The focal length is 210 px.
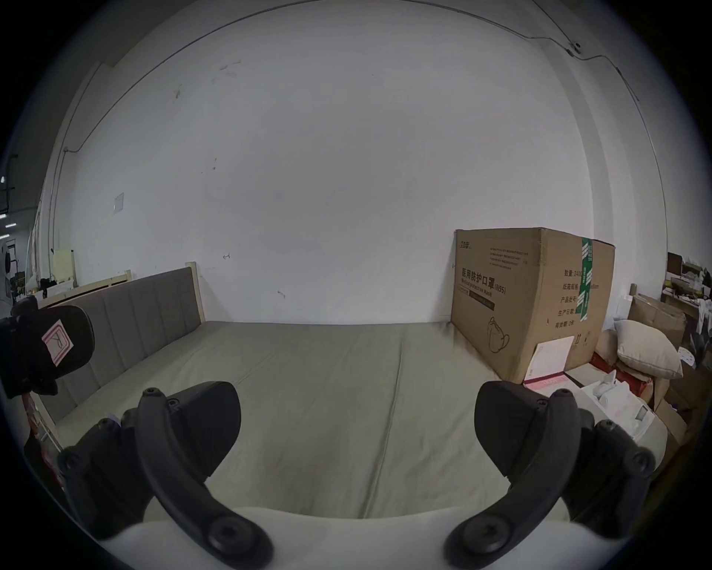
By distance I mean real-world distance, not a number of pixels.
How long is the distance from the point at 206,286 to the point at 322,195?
893mm

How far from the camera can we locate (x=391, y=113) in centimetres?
86.2

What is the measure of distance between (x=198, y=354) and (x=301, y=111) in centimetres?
131.5

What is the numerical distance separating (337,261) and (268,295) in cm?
42.8

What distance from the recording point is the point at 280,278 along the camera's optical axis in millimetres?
1074

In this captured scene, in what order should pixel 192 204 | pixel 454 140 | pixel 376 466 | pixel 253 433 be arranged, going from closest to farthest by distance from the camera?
pixel 376 466 → pixel 253 433 → pixel 454 140 → pixel 192 204

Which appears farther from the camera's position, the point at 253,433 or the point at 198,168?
the point at 198,168

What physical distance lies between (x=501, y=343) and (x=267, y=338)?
3.214 feet

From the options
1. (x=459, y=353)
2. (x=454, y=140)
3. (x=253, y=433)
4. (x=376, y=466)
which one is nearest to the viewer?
(x=376, y=466)

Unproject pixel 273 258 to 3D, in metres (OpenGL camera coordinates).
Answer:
(-0.433, 0.142, -1.051)

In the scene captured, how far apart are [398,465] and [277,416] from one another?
0.323 meters

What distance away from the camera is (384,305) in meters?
1.089

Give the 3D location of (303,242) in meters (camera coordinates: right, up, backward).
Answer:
(-0.263, 0.215, -1.030)

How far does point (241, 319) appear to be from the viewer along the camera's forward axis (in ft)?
3.710

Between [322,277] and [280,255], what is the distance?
0.814 feet

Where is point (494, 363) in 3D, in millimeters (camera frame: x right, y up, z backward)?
(501, -283, -622)

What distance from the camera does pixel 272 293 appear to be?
109.2 centimetres

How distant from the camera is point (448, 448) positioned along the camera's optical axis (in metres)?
0.346

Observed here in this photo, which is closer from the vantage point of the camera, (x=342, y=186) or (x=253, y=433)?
(x=253, y=433)

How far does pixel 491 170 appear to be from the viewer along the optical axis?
905 millimetres

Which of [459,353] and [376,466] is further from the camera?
[459,353]

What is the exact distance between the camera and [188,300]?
3.250 ft

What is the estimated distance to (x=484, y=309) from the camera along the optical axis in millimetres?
735
